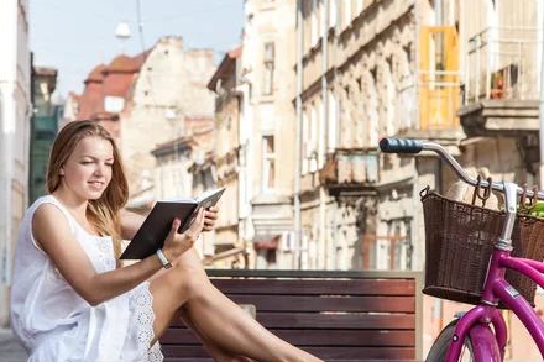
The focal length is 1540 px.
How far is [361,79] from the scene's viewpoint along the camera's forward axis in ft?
116

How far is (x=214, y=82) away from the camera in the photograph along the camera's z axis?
73963 millimetres

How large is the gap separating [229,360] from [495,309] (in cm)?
100

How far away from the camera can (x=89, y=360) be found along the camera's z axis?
15.8 feet

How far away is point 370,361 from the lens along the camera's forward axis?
7.14m

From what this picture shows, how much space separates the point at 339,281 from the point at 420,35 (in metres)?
18.7

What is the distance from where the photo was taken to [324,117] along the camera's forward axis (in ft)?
134

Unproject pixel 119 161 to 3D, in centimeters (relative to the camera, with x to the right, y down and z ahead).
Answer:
(-51, -7, 518)

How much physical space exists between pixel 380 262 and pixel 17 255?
91.2ft

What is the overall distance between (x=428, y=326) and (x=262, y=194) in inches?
1022

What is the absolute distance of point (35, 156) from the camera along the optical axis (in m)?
61.5

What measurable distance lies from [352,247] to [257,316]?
2887 centimetres

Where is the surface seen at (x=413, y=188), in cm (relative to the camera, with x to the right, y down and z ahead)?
(264, 14, 2883)

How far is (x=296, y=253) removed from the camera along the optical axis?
43.8 metres

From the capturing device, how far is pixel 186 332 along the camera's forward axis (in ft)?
24.4

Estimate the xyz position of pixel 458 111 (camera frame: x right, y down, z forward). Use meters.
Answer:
(2.71, -1.01, 22.50)

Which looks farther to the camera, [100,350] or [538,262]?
[100,350]

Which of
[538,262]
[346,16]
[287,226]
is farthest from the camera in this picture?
[287,226]

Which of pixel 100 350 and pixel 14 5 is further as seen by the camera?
pixel 14 5

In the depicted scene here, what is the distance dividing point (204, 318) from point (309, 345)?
2.53 m

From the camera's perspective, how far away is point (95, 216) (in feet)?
17.1

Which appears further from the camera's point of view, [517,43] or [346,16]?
[346,16]

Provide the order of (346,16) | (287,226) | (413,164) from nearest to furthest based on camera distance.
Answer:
1. (413,164)
2. (346,16)
3. (287,226)
